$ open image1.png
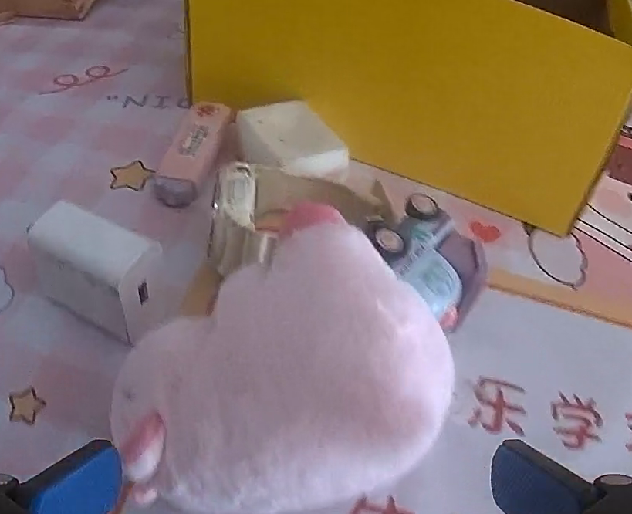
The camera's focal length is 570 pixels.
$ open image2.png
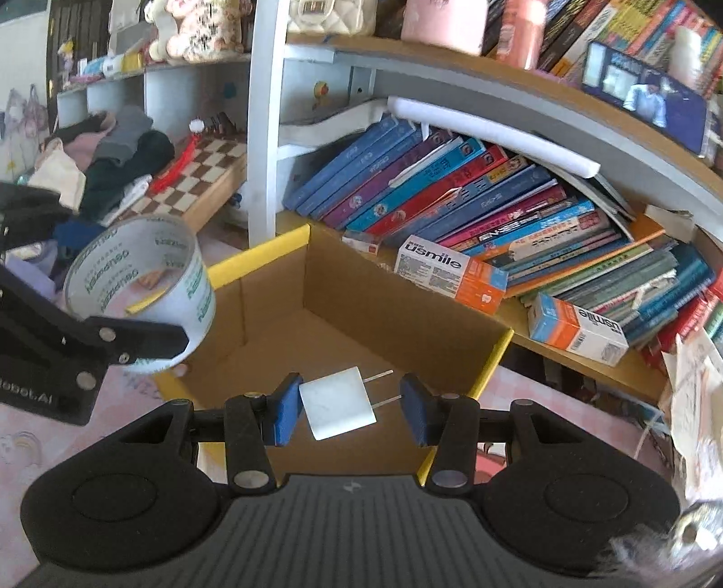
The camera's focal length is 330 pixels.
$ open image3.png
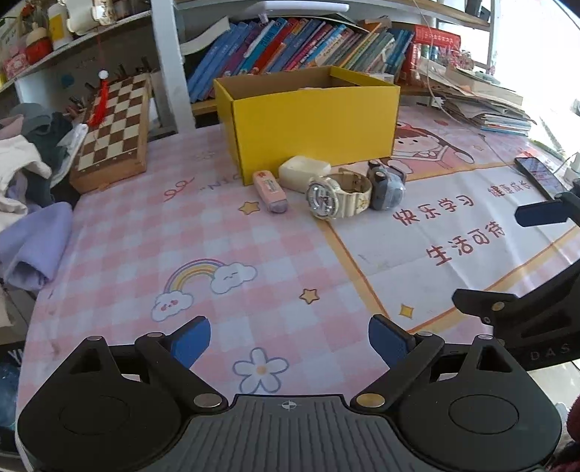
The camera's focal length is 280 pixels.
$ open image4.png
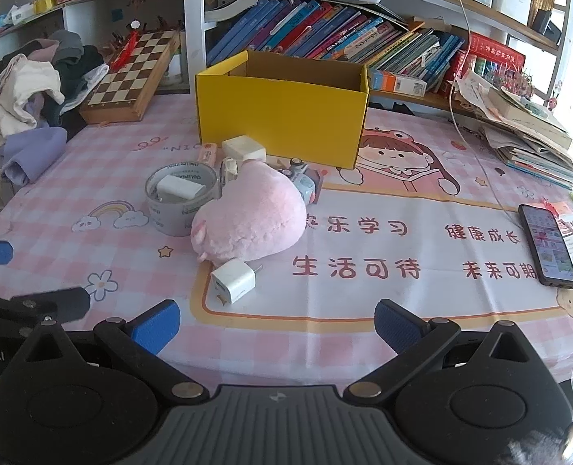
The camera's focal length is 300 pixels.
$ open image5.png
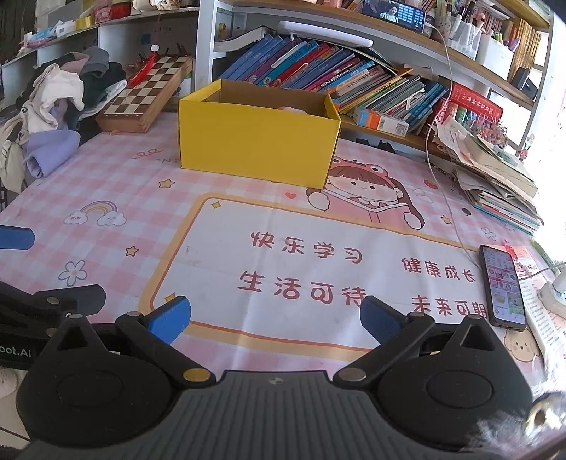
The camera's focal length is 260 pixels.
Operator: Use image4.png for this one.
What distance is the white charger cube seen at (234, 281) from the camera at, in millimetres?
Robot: 241
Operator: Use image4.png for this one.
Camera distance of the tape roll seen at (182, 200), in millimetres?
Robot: 296
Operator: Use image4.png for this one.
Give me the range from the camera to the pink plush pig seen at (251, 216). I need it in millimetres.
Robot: 243
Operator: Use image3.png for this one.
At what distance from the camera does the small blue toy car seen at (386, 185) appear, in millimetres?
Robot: 283
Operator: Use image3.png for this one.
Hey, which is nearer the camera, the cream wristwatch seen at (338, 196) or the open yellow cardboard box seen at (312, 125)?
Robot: cream wristwatch
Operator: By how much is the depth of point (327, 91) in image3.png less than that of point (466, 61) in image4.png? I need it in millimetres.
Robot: 292
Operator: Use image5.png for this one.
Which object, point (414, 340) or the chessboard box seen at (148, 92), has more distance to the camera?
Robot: chessboard box seen at (148, 92)
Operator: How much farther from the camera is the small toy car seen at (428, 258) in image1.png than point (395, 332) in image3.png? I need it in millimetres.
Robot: 115
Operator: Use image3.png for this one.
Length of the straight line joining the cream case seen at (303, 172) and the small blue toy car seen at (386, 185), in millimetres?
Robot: 98
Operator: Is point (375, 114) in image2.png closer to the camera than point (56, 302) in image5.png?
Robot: No.
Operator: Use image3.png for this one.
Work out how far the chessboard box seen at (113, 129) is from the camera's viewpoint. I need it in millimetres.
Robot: 406
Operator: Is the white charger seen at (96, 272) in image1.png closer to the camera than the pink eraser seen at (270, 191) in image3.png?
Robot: Yes.
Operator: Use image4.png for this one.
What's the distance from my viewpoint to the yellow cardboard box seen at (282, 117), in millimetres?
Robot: 382
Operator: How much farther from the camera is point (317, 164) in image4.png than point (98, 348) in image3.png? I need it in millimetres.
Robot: 350
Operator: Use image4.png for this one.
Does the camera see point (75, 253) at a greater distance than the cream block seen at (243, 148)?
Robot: No.
